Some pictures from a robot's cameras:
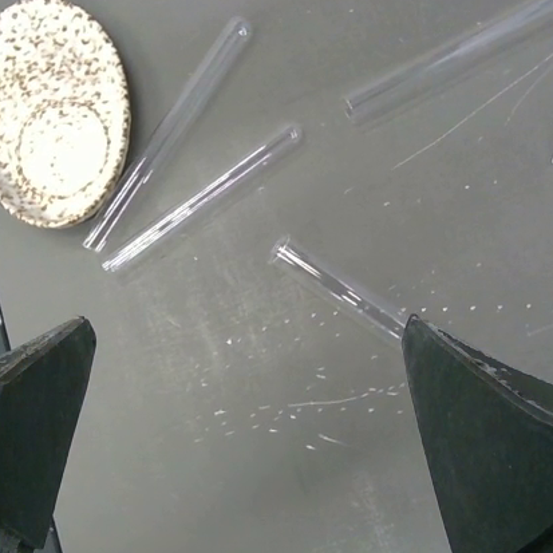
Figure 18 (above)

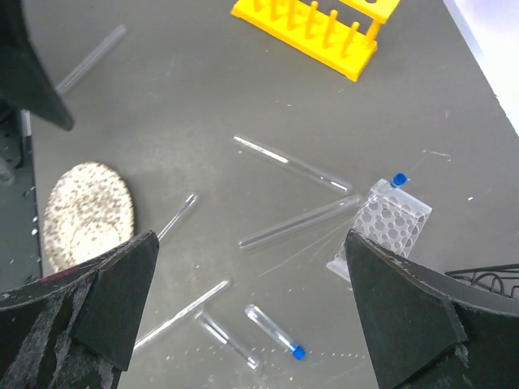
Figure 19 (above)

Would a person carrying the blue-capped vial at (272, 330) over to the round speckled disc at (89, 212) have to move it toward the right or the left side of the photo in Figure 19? left
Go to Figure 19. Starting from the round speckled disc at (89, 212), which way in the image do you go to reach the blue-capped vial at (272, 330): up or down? down
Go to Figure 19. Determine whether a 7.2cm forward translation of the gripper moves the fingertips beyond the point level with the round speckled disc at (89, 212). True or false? false
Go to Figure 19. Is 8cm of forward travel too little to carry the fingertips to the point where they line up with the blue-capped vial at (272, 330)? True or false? false
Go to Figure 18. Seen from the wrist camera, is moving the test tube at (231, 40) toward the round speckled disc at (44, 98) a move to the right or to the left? left
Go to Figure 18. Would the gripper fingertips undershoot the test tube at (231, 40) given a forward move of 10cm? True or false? true
